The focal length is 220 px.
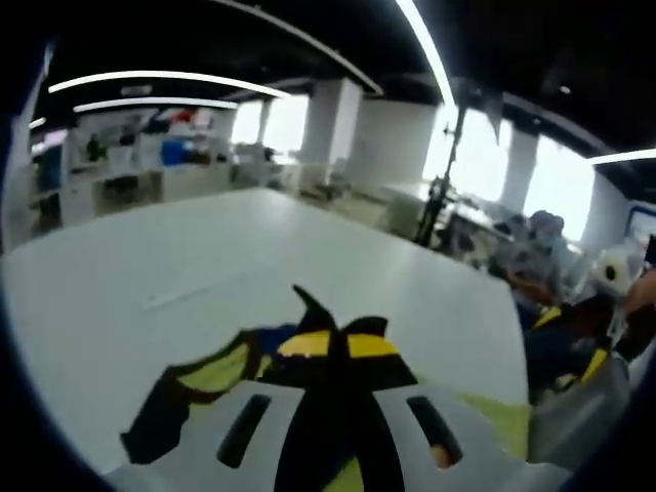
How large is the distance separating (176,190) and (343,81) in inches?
142.46

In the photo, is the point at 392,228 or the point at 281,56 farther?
the point at 281,56

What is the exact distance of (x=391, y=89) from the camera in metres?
4.025

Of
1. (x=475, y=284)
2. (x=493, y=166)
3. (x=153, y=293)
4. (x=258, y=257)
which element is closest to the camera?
(x=153, y=293)

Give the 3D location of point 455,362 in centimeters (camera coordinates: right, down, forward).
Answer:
(18.8, 19.3, 26.8)

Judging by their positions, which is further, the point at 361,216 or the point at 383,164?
the point at 383,164

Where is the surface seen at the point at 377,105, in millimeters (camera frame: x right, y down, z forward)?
(951, -3125, 4293)

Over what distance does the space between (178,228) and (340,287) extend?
480 millimetres

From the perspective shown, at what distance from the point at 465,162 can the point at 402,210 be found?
2553 millimetres

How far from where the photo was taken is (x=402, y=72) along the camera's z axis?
2.958 meters

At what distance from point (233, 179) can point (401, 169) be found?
11.593ft

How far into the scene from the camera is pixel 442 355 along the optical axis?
0.284m

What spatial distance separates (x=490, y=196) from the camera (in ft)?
11.638

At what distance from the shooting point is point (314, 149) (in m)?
4.215

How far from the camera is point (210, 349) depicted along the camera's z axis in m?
0.224

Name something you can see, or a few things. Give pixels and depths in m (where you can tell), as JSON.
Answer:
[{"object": "garment", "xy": [200, 379], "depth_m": 0.173}, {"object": "tripod stand", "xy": [436, 201], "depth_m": 0.840}, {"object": "template cloth", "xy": [497, 421]}]

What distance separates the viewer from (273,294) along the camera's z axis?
0.361 metres

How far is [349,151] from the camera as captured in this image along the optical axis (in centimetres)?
443.8
